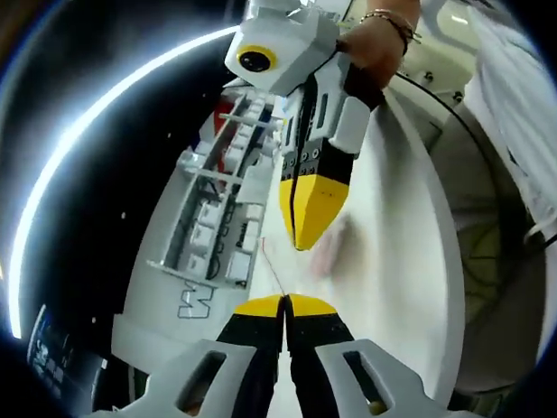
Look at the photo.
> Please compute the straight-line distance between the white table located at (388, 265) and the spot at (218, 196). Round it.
325 cm.
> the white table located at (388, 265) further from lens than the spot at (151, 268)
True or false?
False.
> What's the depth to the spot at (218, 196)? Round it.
316 cm.
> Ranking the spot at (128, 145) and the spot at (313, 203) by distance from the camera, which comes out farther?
The spot at (128, 145).
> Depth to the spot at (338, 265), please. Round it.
18 cm.
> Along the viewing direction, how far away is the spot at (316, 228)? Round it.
11 cm.
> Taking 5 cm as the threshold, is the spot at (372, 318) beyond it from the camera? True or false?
True.
